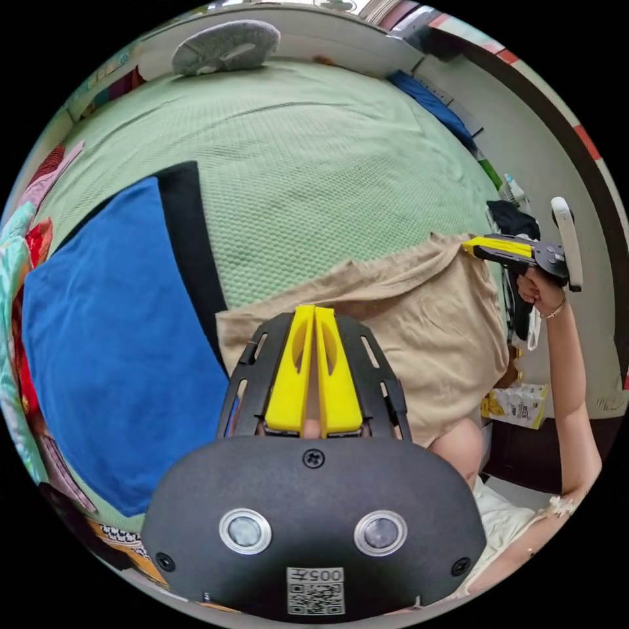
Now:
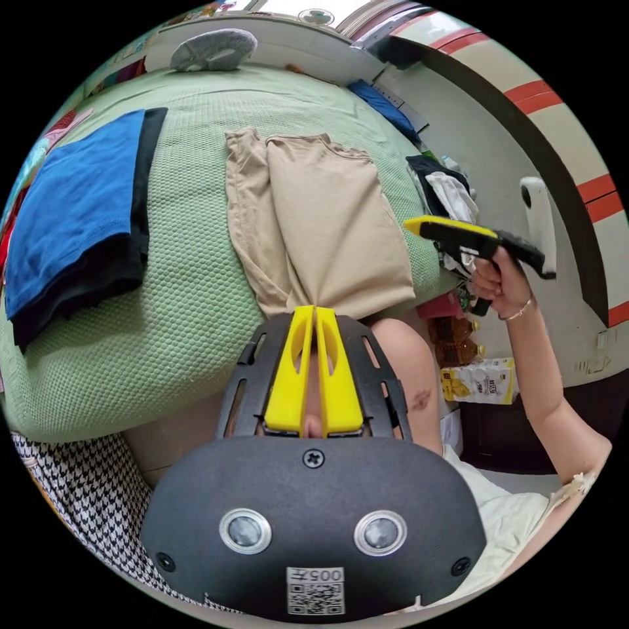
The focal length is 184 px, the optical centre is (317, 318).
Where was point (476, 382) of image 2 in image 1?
[512, 405]
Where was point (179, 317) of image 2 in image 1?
hidden
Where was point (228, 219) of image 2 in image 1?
hidden
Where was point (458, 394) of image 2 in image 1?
[494, 412]
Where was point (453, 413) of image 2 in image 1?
[485, 427]
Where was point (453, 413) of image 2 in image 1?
[486, 427]
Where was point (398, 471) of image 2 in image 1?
on the gripper
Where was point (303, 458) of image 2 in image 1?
on the gripper
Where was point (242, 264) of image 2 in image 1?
hidden
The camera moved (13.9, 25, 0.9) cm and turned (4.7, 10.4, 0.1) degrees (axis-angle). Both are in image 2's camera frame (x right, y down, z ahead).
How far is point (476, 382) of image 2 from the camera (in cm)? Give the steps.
Same point in image 1: (512, 405)
Lens distortion: too large to triangulate
Estimated depth ≈ 94.7 cm
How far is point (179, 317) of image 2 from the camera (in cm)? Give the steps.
Same point in image 1: hidden, so can't triangulate
Estimated depth ≈ 18.1 cm
